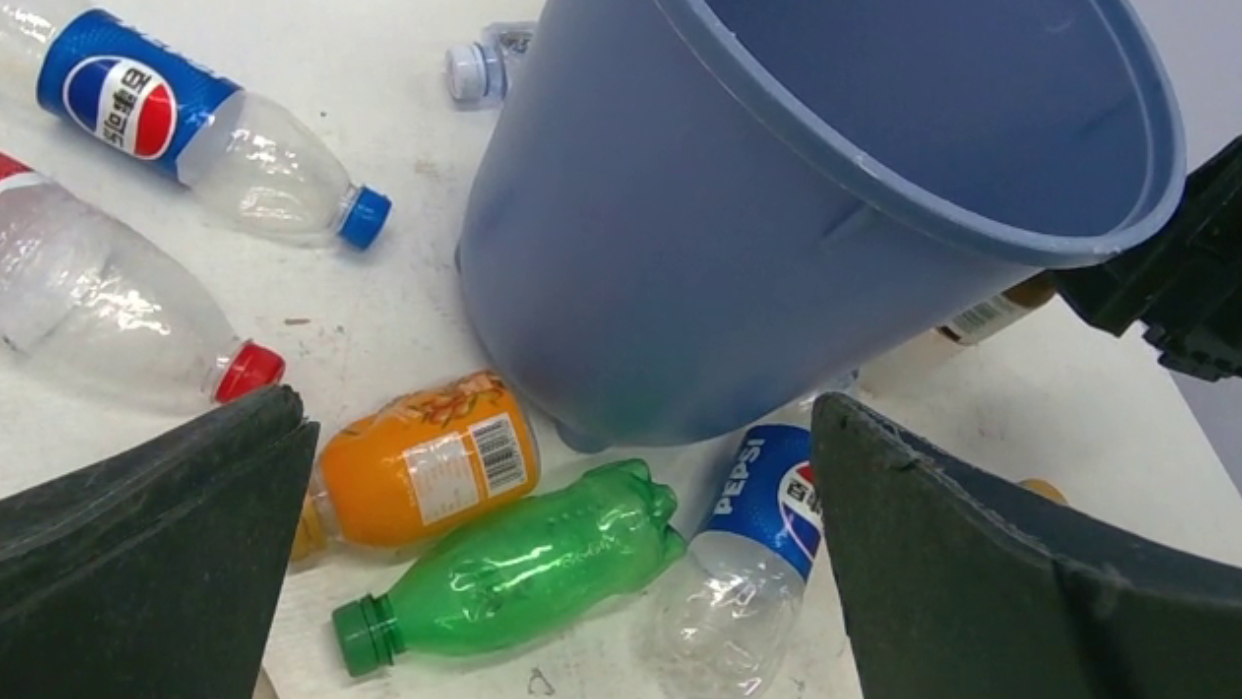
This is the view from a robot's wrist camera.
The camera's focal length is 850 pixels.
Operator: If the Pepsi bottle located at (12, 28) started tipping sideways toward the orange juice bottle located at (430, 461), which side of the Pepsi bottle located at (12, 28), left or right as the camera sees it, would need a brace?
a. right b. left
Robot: a. right
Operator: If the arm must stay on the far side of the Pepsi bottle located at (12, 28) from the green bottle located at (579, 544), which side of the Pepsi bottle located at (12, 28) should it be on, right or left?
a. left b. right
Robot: a. left
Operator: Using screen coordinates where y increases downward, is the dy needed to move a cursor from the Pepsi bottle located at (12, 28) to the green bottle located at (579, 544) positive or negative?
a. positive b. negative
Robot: a. positive
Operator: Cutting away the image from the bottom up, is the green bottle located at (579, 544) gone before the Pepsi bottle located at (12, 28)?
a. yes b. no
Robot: a. yes
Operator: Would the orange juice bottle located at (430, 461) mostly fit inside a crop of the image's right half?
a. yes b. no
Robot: b. no
